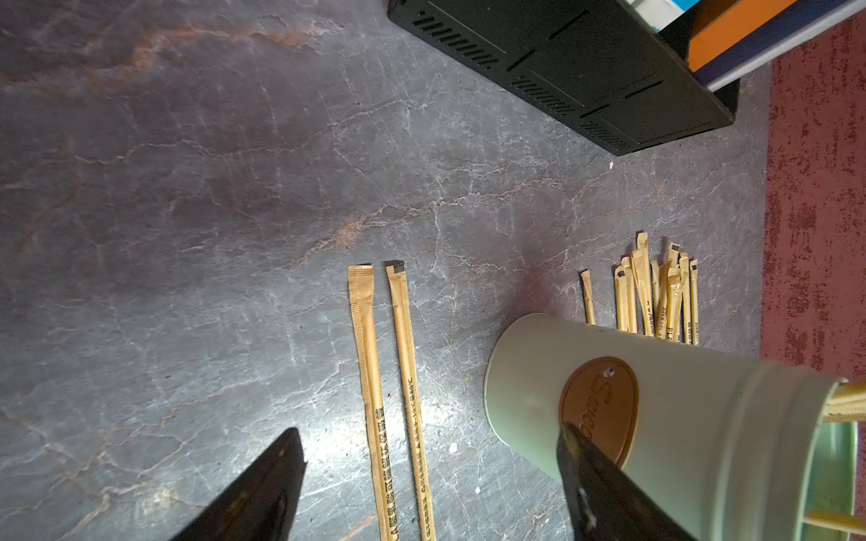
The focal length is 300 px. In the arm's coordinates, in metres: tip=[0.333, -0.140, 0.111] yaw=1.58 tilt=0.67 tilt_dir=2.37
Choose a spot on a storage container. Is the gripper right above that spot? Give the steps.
Storage container: at (693, 421)
Spot straight below the gripper: (348, 357)
Offset right in the image ≈ 0.115 m
Offset up in the image ≈ -0.012 m
Image right, in the arm's axes = (cos(yaw), sin(yaw)) = (cos(1.58), sin(1.58)) = (-0.009, 1.000)
Image up, in the arm's axes = (-sin(yaw), cos(yaw)) = (-1.000, -0.009)
Move = offset right * image right + offset up * image up = 0.115 * (-0.009, 1.000) + (-0.012) * (-1.000, -0.009) = (0.011, 0.115) m
Goal = tip + move = (0.333, -0.140) + (0.011, 0.115) = (0.344, -0.025) m
Distance to move = sqrt(0.011^2 + 0.115^2) = 0.116 m
Lined up (within 0.02 m)? 0.116 >= 0.02, so no
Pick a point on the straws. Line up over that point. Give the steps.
Straws: at (369, 357)
Spot straight below the gripper: (348, 357)
Offset right in the image ≈ 0.012 m
Offset up in the image ≈ -0.001 m
Image right, in the arm's axes = (cos(yaw), sin(yaw)) = (cos(1.58), sin(1.58)) = (-0.009, 1.000)
Image up, in the arm's axes = (-sin(yaw), cos(yaw)) = (-1.000, -0.009)
Move = offset right * image right + offset up * image up = 0.012 * (-0.009, 1.000) + (-0.001) * (-1.000, -0.009) = (0.001, 0.012) m
Goal = tip + move = (0.333, -0.140) + (0.001, 0.012) = (0.334, -0.128) m
Distance to move = sqrt(0.001^2 + 0.012^2) = 0.012 m
Already lined up (within 0.02 m)? 0.012 < 0.02, so yes
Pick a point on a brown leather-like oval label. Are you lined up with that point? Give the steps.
Brown leather-like oval label: at (603, 402)
Spot straight below the gripper: (348, 357)
Offset right in the image ≈ 0.110 m
Offset up in the image ≈ -0.017 m
Image right, in the arm's axes = (cos(yaw), sin(yaw)) = (cos(1.58), sin(1.58)) = (-0.009, 1.000)
Image up, in the arm's axes = (-sin(yaw), cos(yaw)) = (-1.000, -0.009)
Move = offset right * image right + offset up * image up = 0.110 * (-0.009, 1.000) + (-0.017) * (-1.000, -0.009) = (0.016, 0.110) m
Goal = tip + move = (0.333, -0.140) + (0.016, 0.110) = (0.349, -0.030) m
Distance to move = sqrt(0.016^2 + 0.110^2) = 0.111 m
Lined up (within 0.02 m)? 0.111 >= 0.02, so no
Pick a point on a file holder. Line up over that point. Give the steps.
File holder: at (585, 61)
Spot straight below the gripper: (348, 357)
Offset right in the image ≈ 0.139 m
Offset up in the image ≈ 0.173 m
Image right, in the arm's axes = (cos(yaw), sin(yaw)) = (cos(1.58), sin(1.58)) = (-0.009, 1.000)
Image up, in the arm's axes = (-sin(yaw), cos(yaw)) = (-1.000, -0.009)
Move = offset right * image right + offset up * image up = 0.139 * (-0.009, 1.000) + 0.173 * (-1.000, -0.009) = (-0.174, 0.137) m
Goal = tip + move = (0.333, -0.140) + (-0.174, 0.137) = (0.159, -0.003) m
Distance to move = sqrt((-0.174)^2 + 0.137^2) = 0.221 m
Already lined up (within 0.02 m)? 0.221 >= 0.02, so no
